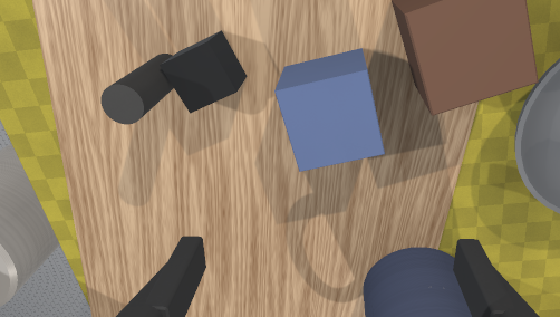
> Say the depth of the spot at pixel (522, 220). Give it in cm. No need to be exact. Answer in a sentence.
From the lens, the spot at pixel (522, 220) is about 27 centimeters away.
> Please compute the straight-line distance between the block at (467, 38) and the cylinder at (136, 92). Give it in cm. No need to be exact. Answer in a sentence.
A string stretched from the block at (467, 38) to the cylinder at (136, 92) would measure 15 centimeters.
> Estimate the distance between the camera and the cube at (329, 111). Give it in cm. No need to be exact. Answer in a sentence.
Relative to the camera, the cube at (329, 111) sits at a depth of 21 centimeters.
